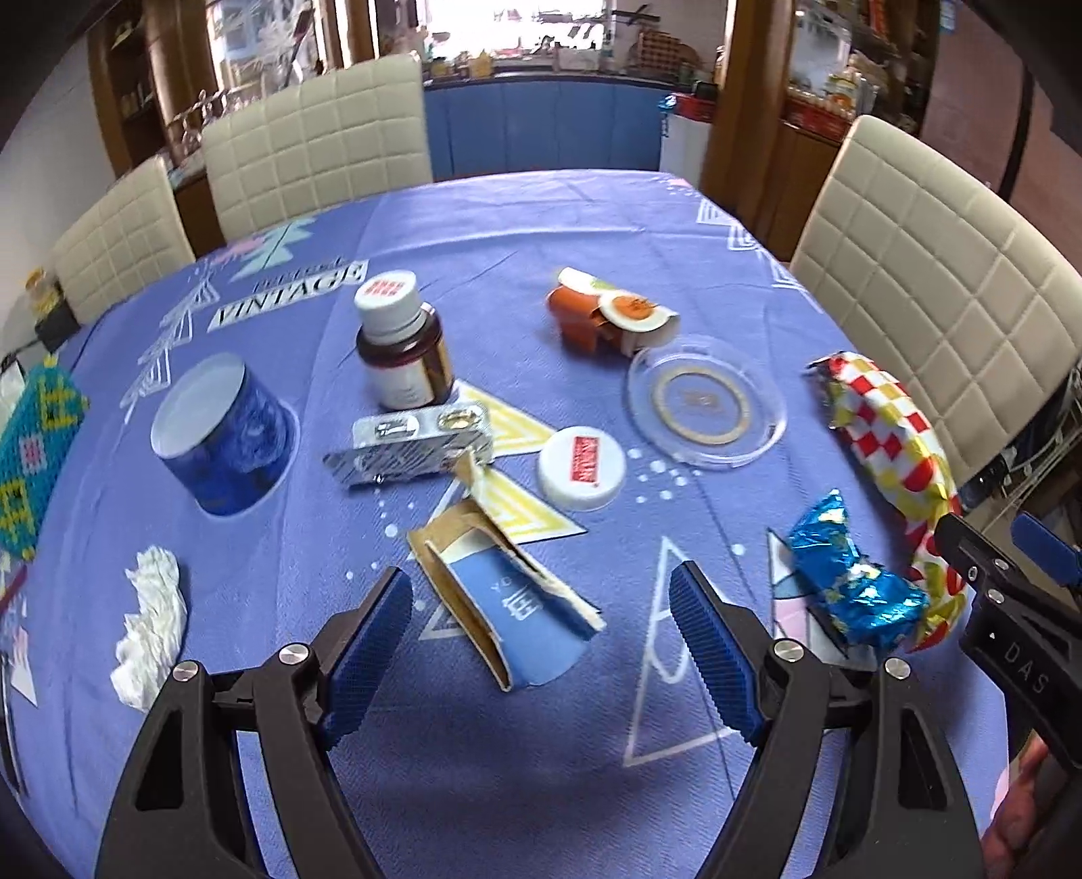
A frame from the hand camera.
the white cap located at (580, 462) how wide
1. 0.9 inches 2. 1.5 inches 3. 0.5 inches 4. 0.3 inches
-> 2.
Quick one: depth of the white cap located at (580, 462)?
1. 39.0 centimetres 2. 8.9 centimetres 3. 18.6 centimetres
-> 3.
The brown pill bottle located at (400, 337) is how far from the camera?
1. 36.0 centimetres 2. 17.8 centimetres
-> 2.
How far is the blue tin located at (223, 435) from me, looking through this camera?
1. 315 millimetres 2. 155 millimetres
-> 2.
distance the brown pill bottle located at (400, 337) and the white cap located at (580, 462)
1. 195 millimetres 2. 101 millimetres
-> 2.
